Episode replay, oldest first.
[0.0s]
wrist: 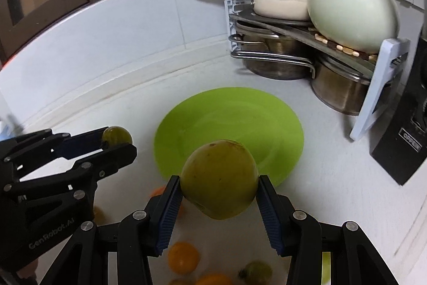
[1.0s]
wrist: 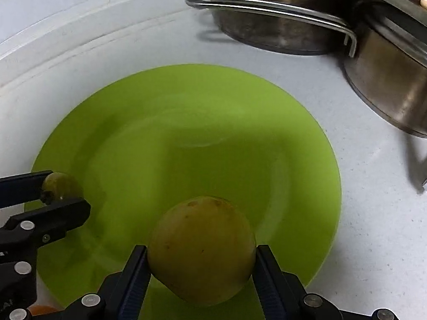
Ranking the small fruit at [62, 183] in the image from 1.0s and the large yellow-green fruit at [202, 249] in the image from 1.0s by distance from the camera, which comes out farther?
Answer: That would be the small fruit.
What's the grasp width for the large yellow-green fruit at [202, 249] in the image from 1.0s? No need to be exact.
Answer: My estimate is 5 cm.
